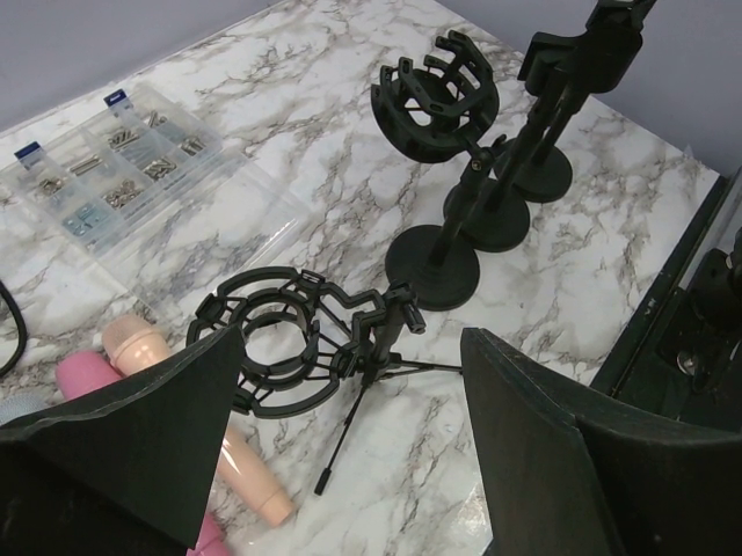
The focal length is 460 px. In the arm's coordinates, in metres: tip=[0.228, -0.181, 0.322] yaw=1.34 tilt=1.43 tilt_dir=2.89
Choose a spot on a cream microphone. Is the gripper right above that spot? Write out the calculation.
Cream microphone: at (135, 346)
Where the gripper would land: (331, 478)
Offset right in the image ~ -0.177 m
Offset up in the image ~ 0.099 m
Image right, in the arm's axes = (cos(yaw), sin(yaw)) = (cos(1.34), sin(1.34)) = (0.229, 0.973)
Image up, in the arm's axes = (-sin(yaw), cos(yaw)) = (-0.973, 0.229)
Move = offset right * image right + offset up * image up = -0.177 * (0.229, 0.973) + 0.099 * (-0.973, 0.229) = (-0.137, -0.150) m
Goal = tip + move = (0.228, -0.181) + (-0.137, -0.150) = (0.091, -0.331) m
Distance to move = sqrt((-0.137)**2 + (-0.150)**2) = 0.203 m
Lined up (within 0.02 m)? 0.203 >= 0.02, so no
